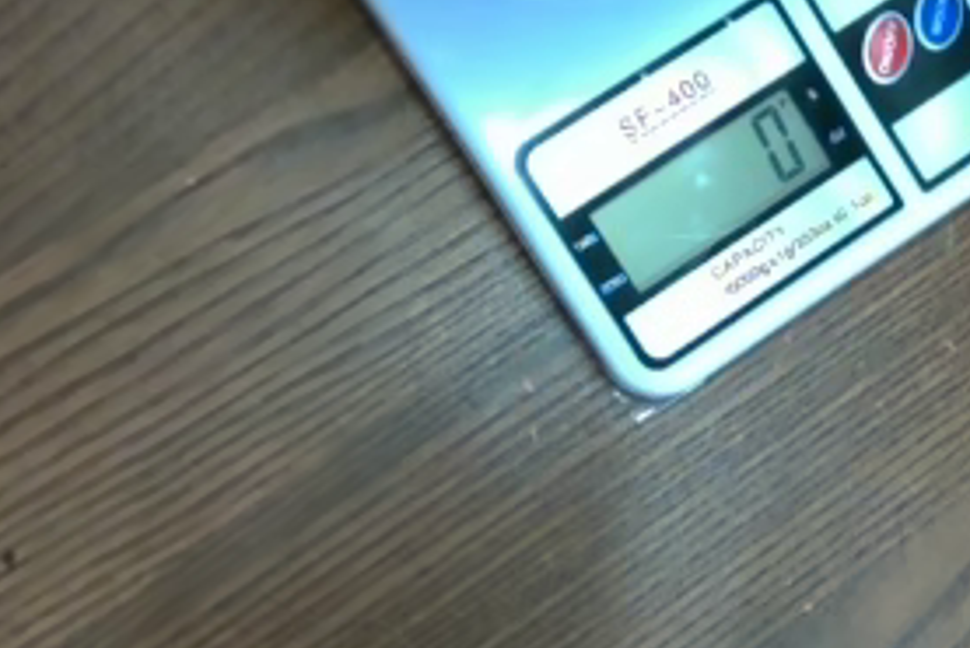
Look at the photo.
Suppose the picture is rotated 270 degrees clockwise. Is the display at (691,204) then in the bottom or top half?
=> top
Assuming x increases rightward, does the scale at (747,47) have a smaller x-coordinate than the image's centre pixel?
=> no
